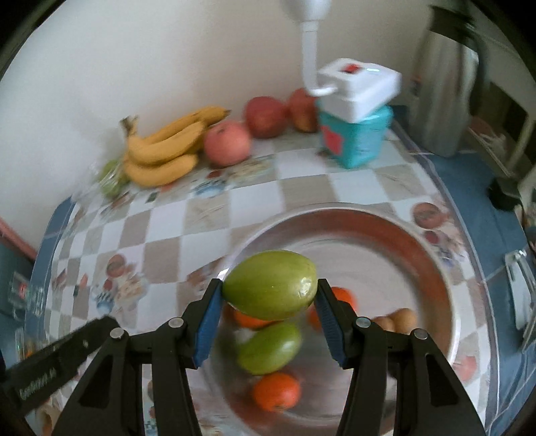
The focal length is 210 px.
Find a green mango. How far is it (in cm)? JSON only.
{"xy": [272, 285], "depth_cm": 9.3}
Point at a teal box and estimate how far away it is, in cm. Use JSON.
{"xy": [354, 144], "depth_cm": 21.4}
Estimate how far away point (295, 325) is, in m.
0.156
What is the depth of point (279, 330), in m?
0.148
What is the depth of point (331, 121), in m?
0.216
